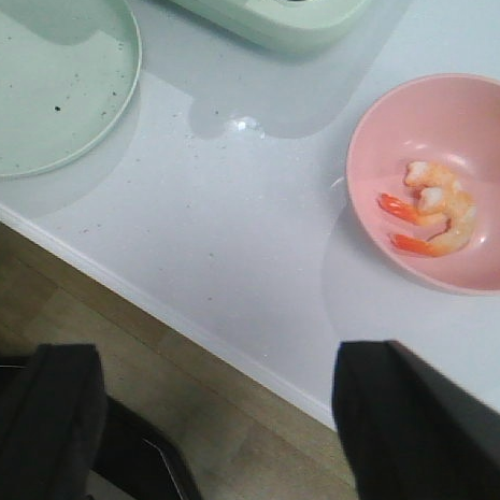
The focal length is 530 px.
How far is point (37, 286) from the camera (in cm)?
115.5
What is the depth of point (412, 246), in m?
0.333
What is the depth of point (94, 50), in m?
0.391
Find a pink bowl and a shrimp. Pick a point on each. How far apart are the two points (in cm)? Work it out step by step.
Pink bowl: at (471, 123), depth: about 33.5 cm
Shrimp: at (444, 203), depth: about 33.0 cm
Gap in the image plane: about 5.4 cm
Depth gap = 33.5 - 33.0 = 0.5 cm
Distance = sqrt(gap in the image plane^2 + depth gap^2) = sqrt(5.4^2 + 0.5^2) = 5.4 cm
